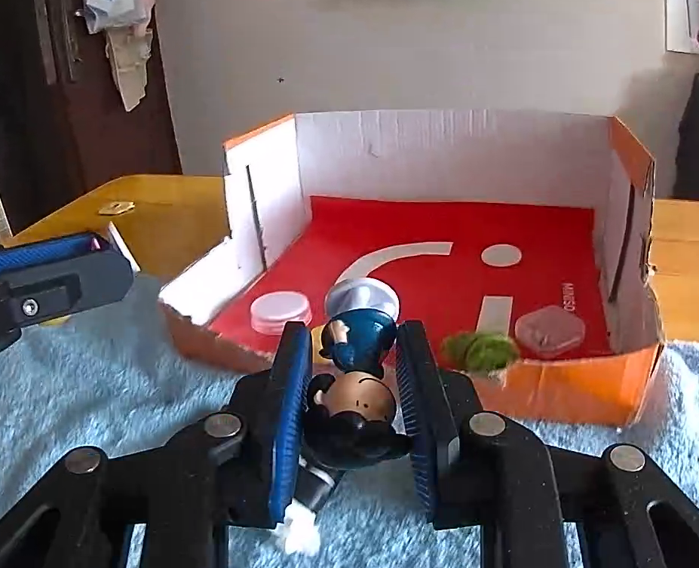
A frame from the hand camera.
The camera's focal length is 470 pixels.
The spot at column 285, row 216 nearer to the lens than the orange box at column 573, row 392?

no

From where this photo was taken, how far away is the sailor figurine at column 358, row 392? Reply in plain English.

The camera is separated from the sailor figurine at column 358, row 392 by 10.1 cm.

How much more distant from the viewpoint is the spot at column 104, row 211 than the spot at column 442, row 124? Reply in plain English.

The additional distance from the camera to the spot at column 104, row 211, beyond the spot at column 442, row 124, is 21.4 cm.

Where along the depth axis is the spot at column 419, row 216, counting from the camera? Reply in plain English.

The depth at the spot at column 419, row 216 is 41.5 cm.

